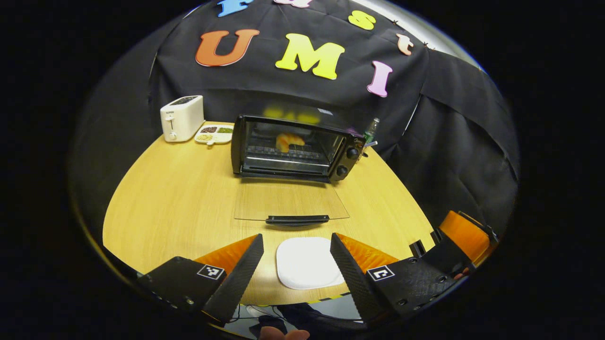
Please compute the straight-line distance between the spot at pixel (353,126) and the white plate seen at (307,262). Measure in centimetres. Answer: ~85.7 centimetres
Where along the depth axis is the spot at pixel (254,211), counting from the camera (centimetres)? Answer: ~31.1 centimetres
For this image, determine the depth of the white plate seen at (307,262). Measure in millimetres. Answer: ~240 millimetres
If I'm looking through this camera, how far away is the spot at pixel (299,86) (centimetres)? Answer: ~63.7 centimetres
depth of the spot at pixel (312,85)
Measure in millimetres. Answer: ~645 millimetres
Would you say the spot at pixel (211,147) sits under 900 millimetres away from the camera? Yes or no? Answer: Yes
